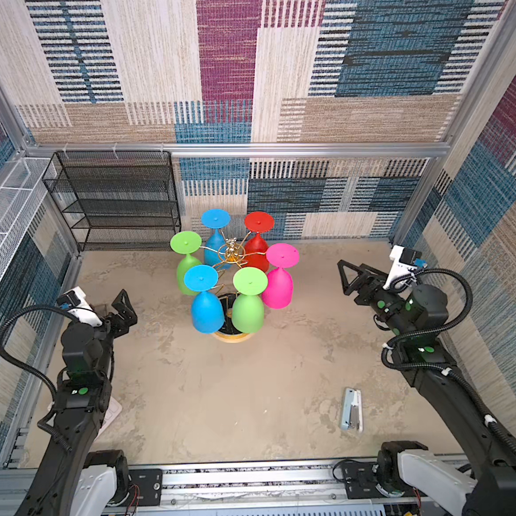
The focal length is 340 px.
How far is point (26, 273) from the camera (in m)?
0.969
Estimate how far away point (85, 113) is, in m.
0.886
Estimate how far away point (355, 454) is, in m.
0.796
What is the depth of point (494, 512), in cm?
40.3
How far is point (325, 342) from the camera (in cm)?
97.4
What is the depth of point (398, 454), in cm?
64.6
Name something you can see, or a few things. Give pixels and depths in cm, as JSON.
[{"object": "black wire shelf", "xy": [110, 201], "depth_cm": 111.3}, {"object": "silver stapler", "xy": [352, 403], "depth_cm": 83.8}]
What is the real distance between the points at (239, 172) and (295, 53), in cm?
35.0
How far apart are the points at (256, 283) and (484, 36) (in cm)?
77.5
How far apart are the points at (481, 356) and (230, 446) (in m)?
0.687
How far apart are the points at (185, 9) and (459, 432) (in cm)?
92.6
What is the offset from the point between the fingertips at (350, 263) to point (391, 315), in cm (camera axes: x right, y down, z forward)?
4.3, 10.5, -10.2
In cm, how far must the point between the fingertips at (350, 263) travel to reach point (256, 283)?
22.4
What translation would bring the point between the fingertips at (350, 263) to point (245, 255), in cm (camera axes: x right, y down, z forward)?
-23.8, -2.2, 3.2
